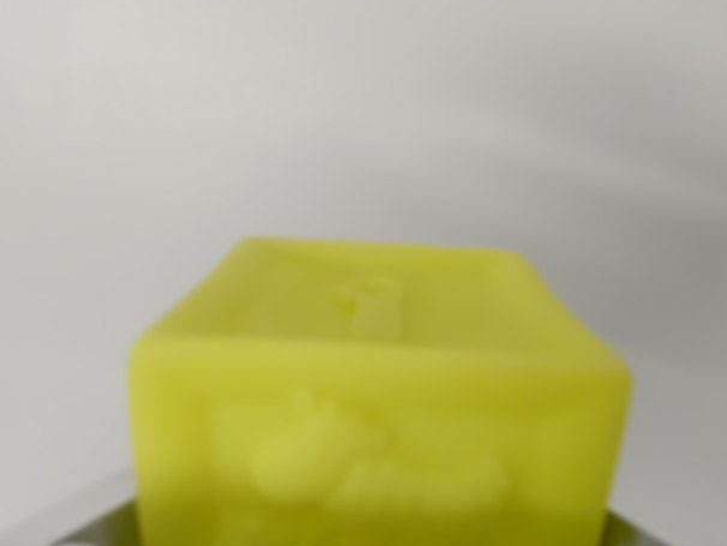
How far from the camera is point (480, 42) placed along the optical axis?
0.320 m

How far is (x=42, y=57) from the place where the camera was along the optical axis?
1.074 ft

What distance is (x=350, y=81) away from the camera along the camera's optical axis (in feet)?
1.072

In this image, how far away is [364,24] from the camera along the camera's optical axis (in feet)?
1.047

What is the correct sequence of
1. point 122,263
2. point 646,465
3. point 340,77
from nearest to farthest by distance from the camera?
point 340,77 < point 122,263 < point 646,465

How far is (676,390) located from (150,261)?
0.325 m

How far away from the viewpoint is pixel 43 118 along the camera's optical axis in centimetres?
33.6

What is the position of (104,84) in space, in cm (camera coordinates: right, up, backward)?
(-13.8, 10.1, -33.1)

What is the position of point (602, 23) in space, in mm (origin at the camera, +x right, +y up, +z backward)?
(124, 130, -316)

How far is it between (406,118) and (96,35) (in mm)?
168

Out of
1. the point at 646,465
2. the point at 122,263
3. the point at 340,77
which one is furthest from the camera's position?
the point at 646,465

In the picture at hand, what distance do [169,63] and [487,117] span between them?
0.172 m

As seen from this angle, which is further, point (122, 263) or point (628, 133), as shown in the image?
point (122, 263)

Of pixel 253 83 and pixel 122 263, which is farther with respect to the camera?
pixel 122 263

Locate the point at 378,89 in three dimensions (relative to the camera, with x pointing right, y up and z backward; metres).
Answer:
(0.008, 0.099, -0.328)

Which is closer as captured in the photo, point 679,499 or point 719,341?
point 719,341

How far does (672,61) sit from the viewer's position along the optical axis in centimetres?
32.0

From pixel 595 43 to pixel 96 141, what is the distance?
0.896 feet

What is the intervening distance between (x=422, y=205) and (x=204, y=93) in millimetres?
134

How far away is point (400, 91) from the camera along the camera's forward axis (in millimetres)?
328

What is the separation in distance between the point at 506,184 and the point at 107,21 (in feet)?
0.753

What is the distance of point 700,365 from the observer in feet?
1.200

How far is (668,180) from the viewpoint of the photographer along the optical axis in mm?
337
